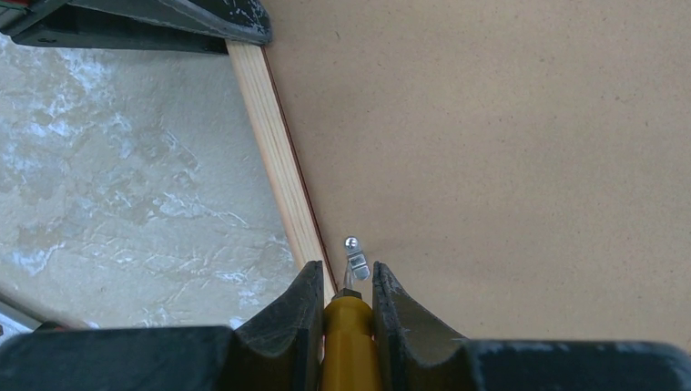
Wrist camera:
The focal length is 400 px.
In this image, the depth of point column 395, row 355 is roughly 7.0 cm.
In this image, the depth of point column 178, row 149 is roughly 19.7 cm.
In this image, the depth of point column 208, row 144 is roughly 19.7 cm.
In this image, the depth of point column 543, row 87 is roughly 18.9 cm.
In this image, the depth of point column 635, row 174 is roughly 19.7 cm.
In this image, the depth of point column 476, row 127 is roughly 19.1 cm.
